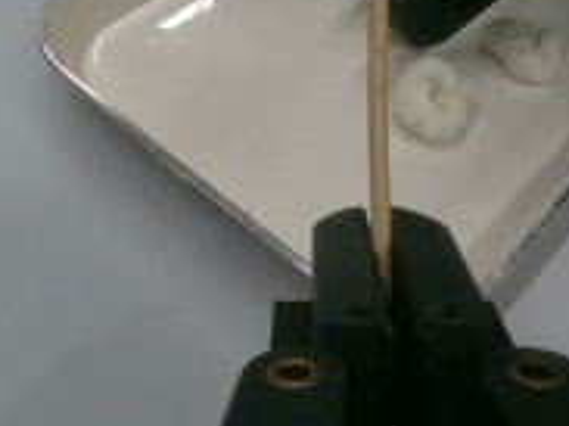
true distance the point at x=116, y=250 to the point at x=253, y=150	4.6 cm
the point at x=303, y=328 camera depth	8.4 cm
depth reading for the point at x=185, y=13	21.8 cm
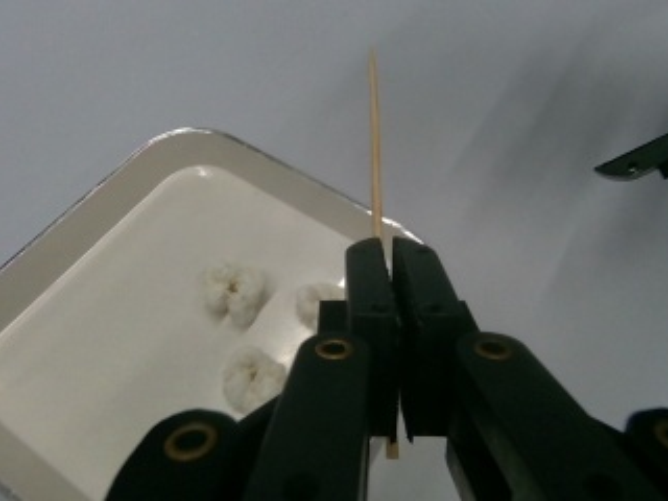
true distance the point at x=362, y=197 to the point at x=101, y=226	11.8 cm
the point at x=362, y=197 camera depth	21.8 cm
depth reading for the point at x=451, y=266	20.1 cm
